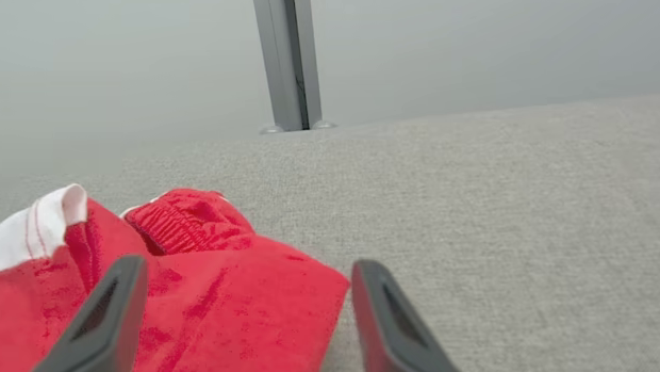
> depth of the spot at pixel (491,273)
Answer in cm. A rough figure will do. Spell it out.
twenty-three centimetres
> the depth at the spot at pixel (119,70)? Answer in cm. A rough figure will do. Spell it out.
sixty-seven centimetres
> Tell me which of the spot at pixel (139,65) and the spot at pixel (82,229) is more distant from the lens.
the spot at pixel (139,65)
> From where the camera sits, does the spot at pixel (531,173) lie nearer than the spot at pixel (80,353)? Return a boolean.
false
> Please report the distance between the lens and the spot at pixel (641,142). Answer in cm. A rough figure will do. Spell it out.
thirty-two centimetres
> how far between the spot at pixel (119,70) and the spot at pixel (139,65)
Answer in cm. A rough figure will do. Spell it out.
three centimetres
